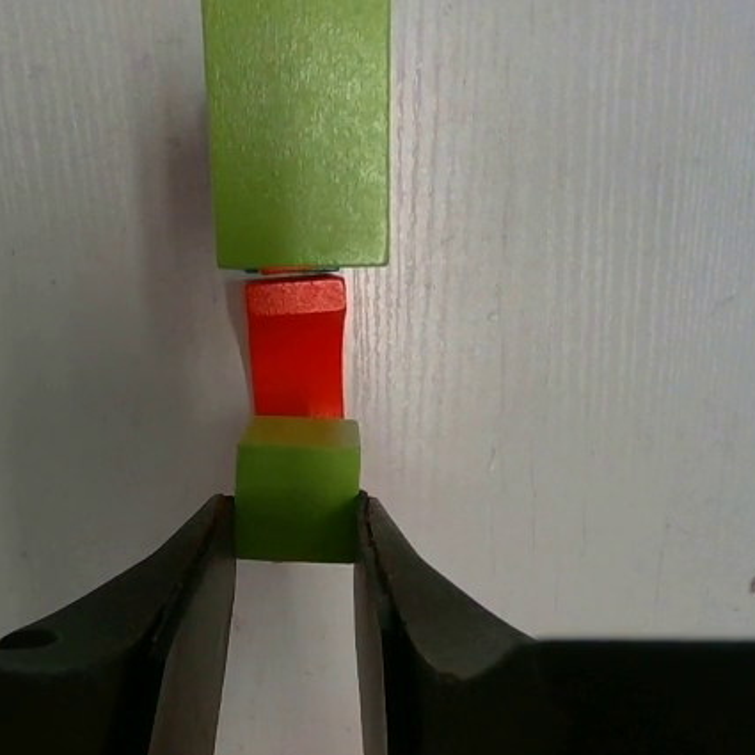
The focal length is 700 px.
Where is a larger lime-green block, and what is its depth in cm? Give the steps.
Position in the image: (295, 66)
Edge pixels: (210, 134), (388, 134)
Size in the image = 388 - 210 = 178 px
Physical size ~ 2.4 cm
Depth = focal length * physical size / size in the image = 700 * 2.4 / 178 = 9.4 cm
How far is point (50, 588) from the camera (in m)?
0.209
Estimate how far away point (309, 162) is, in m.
0.094
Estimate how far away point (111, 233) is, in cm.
18.5
